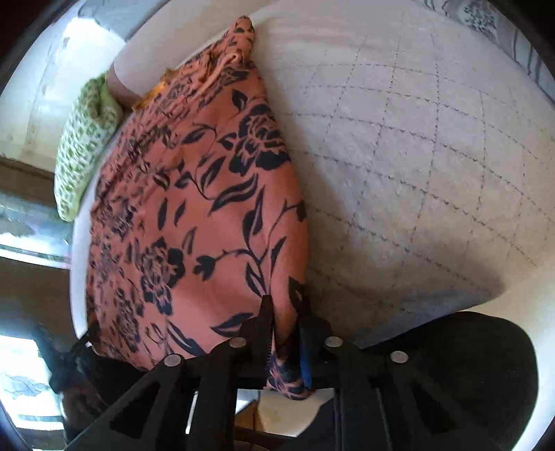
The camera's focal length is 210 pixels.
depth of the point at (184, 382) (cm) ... 6
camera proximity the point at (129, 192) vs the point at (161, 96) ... point at (129, 192)
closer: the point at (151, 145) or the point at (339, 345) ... point at (339, 345)
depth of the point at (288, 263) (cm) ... 11
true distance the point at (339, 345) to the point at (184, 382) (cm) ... 6
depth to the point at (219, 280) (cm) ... 14
